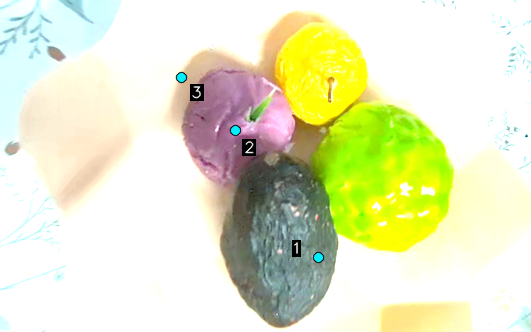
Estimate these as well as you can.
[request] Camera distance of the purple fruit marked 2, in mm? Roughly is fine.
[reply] 194mm
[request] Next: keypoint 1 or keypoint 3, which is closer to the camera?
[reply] keypoint 1
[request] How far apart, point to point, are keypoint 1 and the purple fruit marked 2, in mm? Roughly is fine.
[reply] 68mm
